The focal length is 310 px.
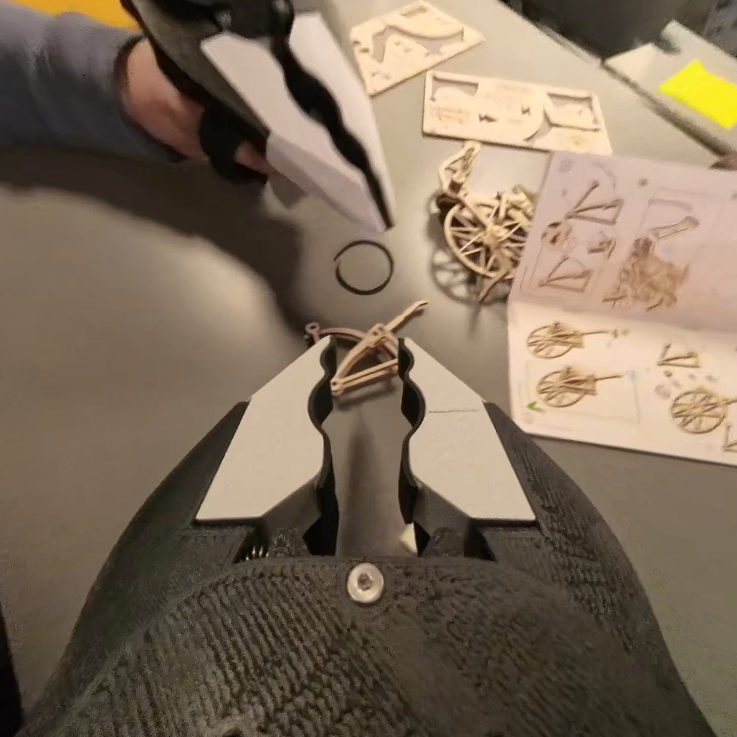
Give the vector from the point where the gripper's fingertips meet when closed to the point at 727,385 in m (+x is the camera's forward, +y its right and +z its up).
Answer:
(0.040, 0.225, -0.024)

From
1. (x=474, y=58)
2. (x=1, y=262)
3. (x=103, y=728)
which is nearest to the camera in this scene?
(x=103, y=728)

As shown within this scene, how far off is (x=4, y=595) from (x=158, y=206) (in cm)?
22.9

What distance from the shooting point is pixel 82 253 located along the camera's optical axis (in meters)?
0.199

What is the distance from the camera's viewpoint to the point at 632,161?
171 mm

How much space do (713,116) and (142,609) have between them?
0.538m

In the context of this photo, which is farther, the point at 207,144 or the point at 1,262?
the point at 1,262

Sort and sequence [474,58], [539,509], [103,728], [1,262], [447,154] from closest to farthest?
[103,728], [539,509], [1,262], [447,154], [474,58]

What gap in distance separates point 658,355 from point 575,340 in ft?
0.176

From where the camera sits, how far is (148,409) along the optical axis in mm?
166

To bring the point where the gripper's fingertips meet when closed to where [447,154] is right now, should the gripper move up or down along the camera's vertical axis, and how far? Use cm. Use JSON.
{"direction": "up", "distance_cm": 16.6}

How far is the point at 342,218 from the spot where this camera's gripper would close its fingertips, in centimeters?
12.1

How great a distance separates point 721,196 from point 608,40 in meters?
0.372

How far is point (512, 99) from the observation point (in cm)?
29.0

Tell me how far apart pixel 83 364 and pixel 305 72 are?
7.46 inches

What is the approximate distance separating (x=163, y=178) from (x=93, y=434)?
18.8 centimetres

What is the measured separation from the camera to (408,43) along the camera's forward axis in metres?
0.317

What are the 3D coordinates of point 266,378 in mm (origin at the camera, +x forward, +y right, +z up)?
(177, -59, -6)

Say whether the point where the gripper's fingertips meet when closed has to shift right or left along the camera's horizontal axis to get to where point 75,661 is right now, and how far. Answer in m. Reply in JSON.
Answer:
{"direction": "left", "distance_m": 0.043}

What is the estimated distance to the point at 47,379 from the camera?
16.8cm

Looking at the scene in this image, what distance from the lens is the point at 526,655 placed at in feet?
0.139

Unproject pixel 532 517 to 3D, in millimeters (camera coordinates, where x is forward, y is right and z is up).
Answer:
(63, 34, -31)

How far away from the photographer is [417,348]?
0.402ft

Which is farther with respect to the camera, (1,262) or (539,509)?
(1,262)

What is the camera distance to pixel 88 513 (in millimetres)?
146

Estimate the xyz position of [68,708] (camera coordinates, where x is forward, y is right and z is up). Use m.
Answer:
(0.041, -0.040, -0.045)

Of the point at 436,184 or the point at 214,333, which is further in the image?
the point at 436,184
